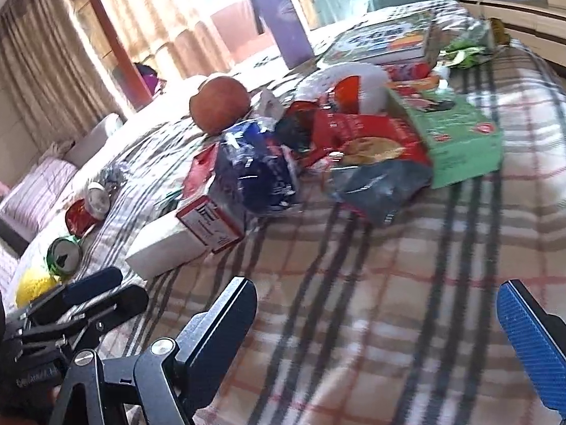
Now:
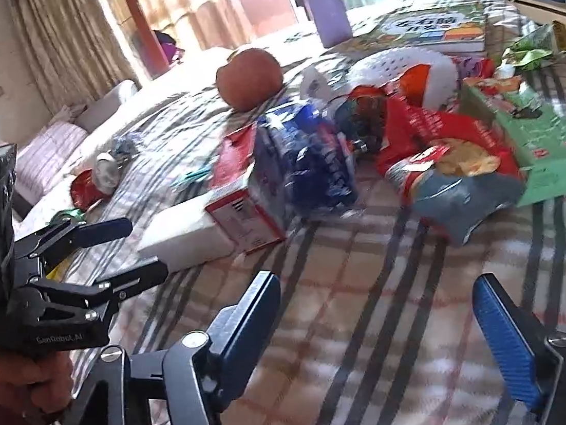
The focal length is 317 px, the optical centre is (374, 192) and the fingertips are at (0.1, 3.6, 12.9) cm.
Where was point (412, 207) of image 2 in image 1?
[344, 199]
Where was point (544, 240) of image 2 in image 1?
[456, 215]
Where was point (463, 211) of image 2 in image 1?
[382, 197]
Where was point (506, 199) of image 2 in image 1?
[417, 183]
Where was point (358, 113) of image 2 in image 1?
[300, 126]
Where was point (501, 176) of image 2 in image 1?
[407, 163]
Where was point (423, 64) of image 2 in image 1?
[353, 76]
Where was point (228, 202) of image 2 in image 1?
[192, 208]
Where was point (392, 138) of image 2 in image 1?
[318, 142]
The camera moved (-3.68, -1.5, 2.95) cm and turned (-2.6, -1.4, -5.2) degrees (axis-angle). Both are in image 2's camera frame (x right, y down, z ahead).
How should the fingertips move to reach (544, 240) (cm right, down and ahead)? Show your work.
In image 1: (456, 215)
Lens distortion: too large to triangulate
Depth ≈ 14.3 cm
Right of the camera ≈ 8.6 cm
Down from the camera ≈ 2.4 cm
From the fingertips = (right, down, depth) − fingertips = (8.6, 2.4, 14.3) − (0.1, 3.6, 12.9) = (8.5, -1.2, 1.4) cm
Between the fingers? no
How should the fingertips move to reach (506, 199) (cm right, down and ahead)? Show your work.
In image 1: (417, 183)
Lens distortion: too large to triangulate
Depth ≈ 14.8 cm
Right of the camera ≈ 6.6 cm
Down from the camera ≈ 0.3 cm
From the fingertips = (right, down, depth) − fingertips = (6.6, 0.3, 14.8) − (0.1, 3.6, 12.9) = (6.5, -3.3, 1.9) cm
Between the fingers? no
